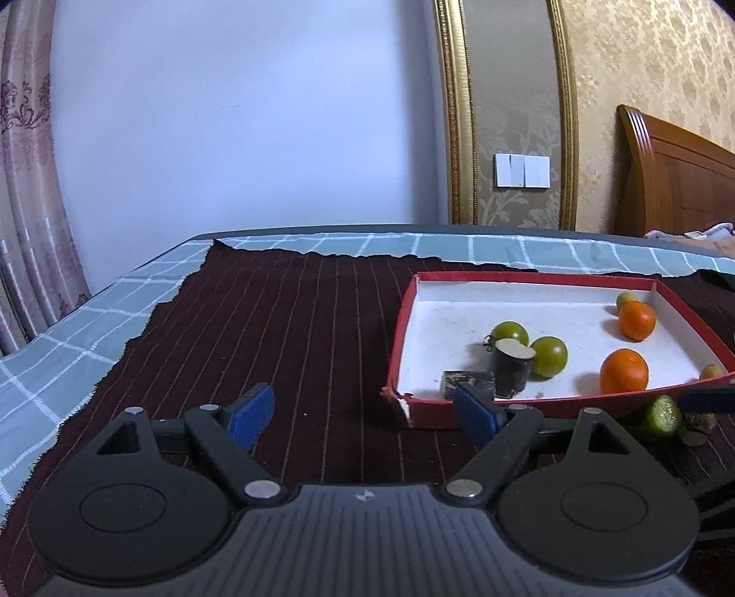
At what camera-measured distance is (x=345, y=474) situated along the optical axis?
19.6 cm

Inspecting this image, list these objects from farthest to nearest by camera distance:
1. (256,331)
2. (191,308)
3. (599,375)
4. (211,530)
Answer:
(191,308) > (256,331) > (599,375) > (211,530)

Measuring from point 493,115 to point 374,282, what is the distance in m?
0.646

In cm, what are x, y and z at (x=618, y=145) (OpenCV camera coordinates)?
(84.1, -53.3, 81.6)

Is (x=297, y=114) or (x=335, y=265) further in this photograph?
(x=297, y=114)

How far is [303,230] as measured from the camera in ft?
2.366

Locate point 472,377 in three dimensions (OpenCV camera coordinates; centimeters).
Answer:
(7.0, 4.7, 21.4)

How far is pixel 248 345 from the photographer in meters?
0.334

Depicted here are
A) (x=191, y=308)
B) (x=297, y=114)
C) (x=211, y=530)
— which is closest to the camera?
(x=211, y=530)

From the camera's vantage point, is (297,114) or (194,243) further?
(297,114)

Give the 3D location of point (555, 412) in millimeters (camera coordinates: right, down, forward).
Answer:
(123, 69, 190)

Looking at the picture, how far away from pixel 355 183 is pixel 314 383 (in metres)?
0.751

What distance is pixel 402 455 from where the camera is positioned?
20.5cm

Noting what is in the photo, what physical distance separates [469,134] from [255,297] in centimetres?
66.3

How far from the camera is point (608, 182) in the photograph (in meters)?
0.874

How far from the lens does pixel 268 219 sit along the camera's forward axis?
37.20 inches

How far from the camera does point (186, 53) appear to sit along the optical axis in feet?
2.294

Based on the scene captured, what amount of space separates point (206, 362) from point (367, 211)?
732 millimetres

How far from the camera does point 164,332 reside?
0.364 metres

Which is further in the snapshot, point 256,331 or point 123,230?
point 123,230

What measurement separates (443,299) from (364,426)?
7.34 inches

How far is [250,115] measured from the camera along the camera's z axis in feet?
2.661

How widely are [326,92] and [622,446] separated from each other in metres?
0.965
